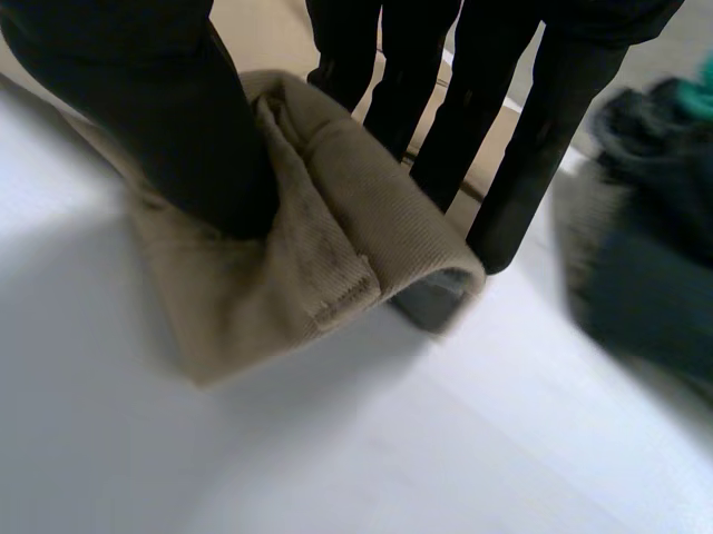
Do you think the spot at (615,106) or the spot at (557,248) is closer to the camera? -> the spot at (557,248)
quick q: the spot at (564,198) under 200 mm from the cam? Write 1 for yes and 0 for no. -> 0
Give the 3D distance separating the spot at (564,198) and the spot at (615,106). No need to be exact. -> ~80 mm
